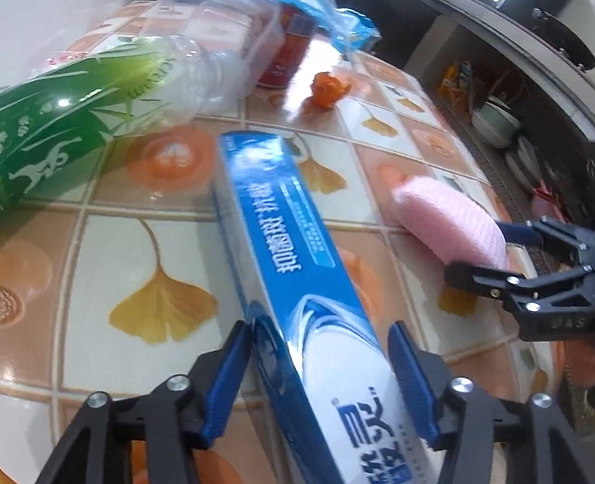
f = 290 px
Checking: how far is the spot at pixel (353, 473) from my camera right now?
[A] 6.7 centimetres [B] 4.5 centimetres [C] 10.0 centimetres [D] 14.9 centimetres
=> [A]
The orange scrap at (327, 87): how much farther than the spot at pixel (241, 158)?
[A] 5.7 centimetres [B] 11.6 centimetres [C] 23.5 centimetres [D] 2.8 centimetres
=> [B]
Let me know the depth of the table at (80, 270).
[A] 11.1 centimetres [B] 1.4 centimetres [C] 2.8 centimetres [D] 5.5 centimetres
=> [A]
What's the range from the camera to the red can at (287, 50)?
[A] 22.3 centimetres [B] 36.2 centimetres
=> [A]
